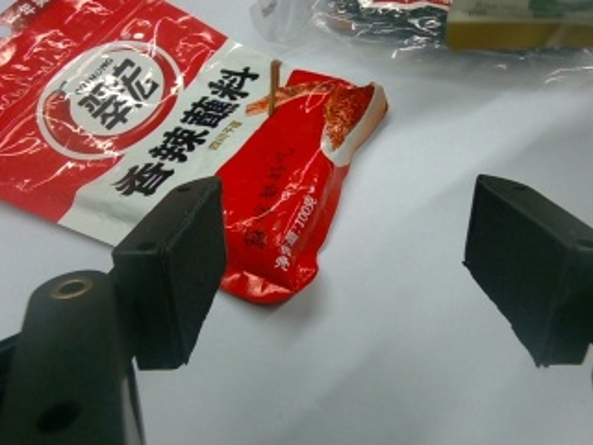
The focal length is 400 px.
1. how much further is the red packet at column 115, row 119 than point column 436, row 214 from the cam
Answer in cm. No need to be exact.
3 centimetres
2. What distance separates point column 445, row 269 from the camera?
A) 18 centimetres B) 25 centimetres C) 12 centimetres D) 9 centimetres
A) 18 centimetres
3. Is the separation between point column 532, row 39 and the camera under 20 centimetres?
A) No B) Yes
A) No
